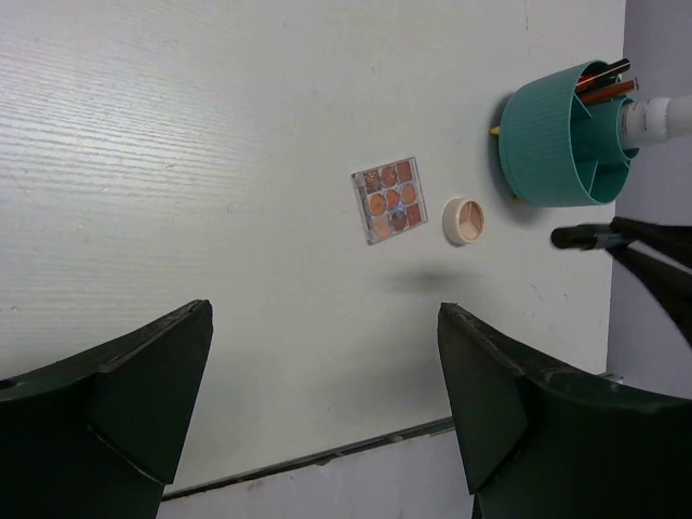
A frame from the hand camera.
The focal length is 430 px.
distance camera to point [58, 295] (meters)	0.252
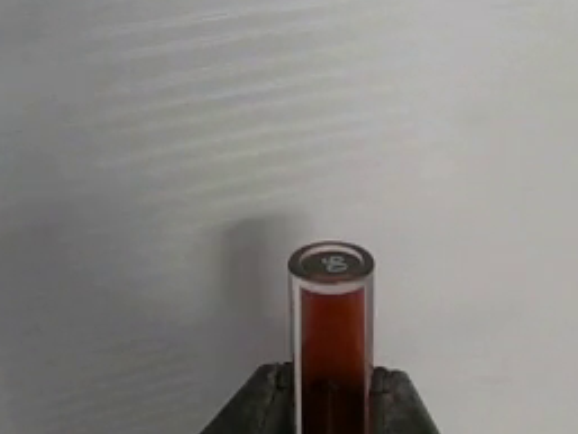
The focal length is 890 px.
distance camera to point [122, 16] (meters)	0.144
